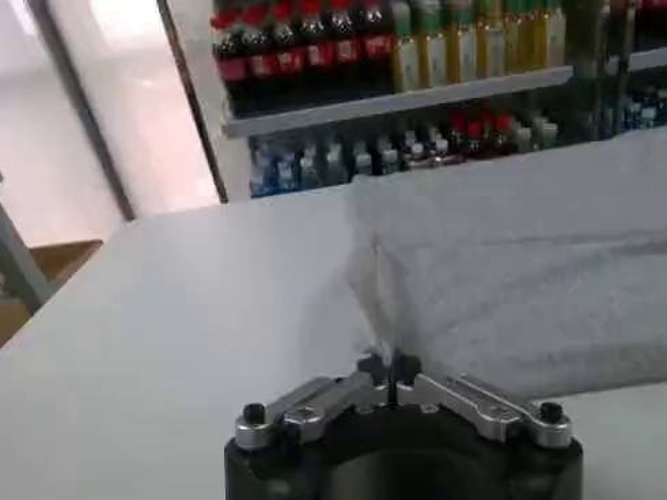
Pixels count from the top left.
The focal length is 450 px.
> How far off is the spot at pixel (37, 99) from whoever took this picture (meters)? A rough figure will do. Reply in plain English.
1.73 m.
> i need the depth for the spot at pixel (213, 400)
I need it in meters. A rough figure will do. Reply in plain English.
The spot at pixel (213, 400) sits about 0.22 m away.
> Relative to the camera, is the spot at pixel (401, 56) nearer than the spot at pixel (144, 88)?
Yes
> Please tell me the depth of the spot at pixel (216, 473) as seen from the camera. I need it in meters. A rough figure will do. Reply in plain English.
It's roughly 0.19 m from the lens.
